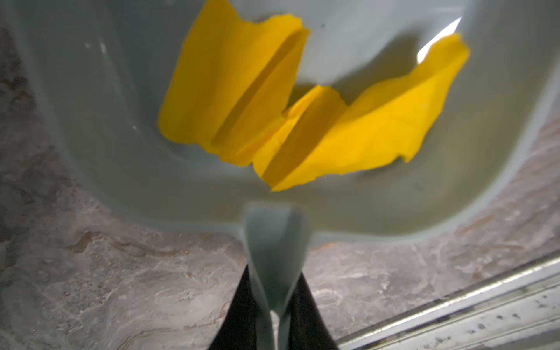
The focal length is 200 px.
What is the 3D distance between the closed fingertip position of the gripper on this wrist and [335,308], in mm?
57

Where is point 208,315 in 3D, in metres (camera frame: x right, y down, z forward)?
(-0.047, 0.098, 0.137)

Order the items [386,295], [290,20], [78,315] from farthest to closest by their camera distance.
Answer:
1. [78,315]
2. [386,295]
3. [290,20]

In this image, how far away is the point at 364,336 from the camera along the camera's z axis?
0.438 ft

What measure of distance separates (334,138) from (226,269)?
0.311 ft

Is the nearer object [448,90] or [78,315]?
[448,90]

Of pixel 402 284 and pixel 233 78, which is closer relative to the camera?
pixel 233 78

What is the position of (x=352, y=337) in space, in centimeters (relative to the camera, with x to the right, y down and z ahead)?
(5.4, 11.1, 13.6)

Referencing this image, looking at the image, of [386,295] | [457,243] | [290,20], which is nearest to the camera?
[290,20]

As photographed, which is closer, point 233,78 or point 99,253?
point 233,78

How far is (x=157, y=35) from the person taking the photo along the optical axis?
0.206ft

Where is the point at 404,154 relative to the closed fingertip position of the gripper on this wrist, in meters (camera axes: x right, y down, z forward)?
(0.046, -0.055, -0.026)

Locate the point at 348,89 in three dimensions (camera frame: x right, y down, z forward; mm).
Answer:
(25, -24, 67)

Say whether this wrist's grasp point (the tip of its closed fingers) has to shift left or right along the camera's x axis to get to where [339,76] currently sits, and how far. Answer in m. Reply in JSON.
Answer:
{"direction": "right", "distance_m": 0.022}

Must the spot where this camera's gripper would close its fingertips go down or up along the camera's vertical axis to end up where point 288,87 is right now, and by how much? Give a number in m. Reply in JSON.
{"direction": "up", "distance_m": 0.074}

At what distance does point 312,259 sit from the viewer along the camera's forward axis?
104mm

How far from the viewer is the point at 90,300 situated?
0.461 ft

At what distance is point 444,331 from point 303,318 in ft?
0.400

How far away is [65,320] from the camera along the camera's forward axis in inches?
6.15

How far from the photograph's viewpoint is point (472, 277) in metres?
0.101

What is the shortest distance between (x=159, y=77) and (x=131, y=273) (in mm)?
117

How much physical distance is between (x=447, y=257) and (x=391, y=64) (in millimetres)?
93

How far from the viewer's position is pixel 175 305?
0.135 meters

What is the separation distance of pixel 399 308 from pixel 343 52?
0.449 feet

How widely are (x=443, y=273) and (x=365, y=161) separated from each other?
83 mm

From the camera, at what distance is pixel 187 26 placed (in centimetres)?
6.1

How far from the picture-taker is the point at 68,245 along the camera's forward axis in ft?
0.376
